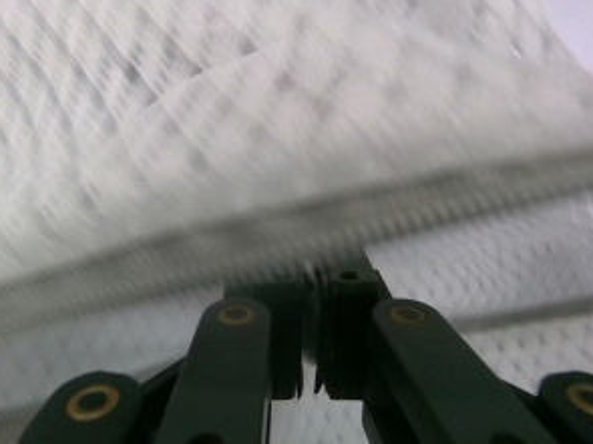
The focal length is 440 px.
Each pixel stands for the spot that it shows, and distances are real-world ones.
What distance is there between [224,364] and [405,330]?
2.8cm

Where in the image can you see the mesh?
[131,119]

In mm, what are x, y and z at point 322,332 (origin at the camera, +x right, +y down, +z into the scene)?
(5, 21, 84)

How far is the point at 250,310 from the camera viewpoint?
74 mm

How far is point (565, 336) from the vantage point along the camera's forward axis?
18.1cm

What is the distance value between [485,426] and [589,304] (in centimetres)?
16.7

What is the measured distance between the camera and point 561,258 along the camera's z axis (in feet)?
0.651

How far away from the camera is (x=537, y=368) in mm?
174

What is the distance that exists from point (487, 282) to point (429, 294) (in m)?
0.029

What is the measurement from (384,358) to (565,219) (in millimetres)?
174

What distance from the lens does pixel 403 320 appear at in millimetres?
72

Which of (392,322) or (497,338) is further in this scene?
(497,338)

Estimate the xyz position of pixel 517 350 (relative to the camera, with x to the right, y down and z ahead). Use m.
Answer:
(0.084, 0.049, 0.174)

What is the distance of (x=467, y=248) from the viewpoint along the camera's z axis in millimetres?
181

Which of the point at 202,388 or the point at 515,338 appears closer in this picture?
the point at 202,388

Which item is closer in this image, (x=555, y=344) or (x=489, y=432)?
(x=489, y=432)

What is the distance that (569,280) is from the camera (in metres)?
0.195

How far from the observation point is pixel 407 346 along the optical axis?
65mm
